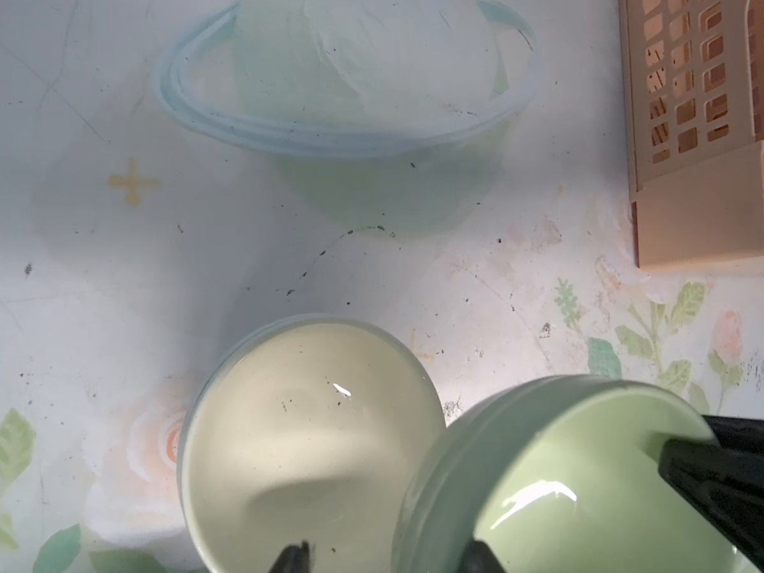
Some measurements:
Determine the axial distance between the fingertips and the white bowl near x=315, y=424. Measure in centimetres. Digits only.
Answer:
13
Need the left-right offset of the white bowl near x=315, y=424 wrt the fingertips. Measure in centimetres. Digits only. Use signs: + is right.
Answer:
-4
